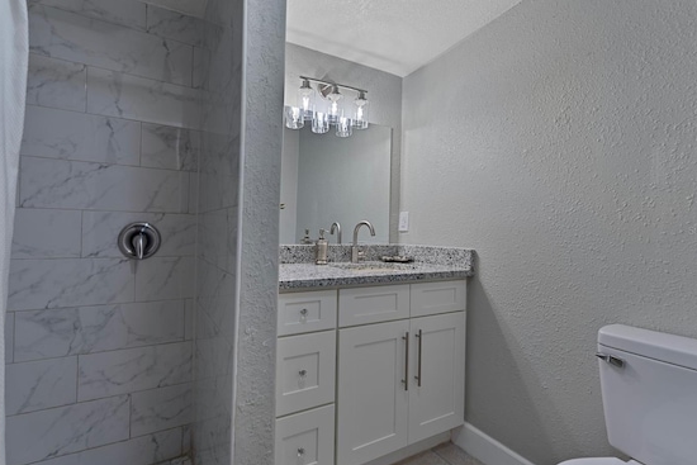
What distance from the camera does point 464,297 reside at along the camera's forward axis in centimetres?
177

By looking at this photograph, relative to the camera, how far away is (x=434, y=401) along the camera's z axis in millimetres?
1638

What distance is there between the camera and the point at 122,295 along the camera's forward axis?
4.70ft

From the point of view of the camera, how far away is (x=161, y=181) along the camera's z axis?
1.51 m

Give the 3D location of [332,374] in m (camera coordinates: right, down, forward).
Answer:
(-0.06, 0.54, 1.33)

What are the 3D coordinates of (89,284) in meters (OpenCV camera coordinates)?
(-1.07, 0.21, 1.37)

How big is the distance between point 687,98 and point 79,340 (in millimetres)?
2275

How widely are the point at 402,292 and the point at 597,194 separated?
0.80 meters

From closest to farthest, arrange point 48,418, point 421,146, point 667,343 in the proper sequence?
point 667,343, point 48,418, point 421,146

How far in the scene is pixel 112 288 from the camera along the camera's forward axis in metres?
1.41

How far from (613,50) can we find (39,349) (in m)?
2.39

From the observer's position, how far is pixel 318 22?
171 cm

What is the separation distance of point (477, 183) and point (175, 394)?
1.73 metres

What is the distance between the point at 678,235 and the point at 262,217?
124 cm

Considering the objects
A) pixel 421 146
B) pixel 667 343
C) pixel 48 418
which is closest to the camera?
pixel 667 343

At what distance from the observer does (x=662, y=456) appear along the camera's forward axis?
1.04 m

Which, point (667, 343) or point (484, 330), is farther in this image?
point (484, 330)

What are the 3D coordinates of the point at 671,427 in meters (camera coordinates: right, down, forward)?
(0.88, 0.54, 1.02)

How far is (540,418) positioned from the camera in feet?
4.80

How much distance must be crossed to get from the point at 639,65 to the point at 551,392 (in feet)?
3.98

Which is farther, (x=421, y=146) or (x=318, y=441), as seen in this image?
(x=421, y=146)

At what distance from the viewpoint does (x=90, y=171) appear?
1.37 metres

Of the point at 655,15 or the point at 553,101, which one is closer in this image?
the point at 655,15
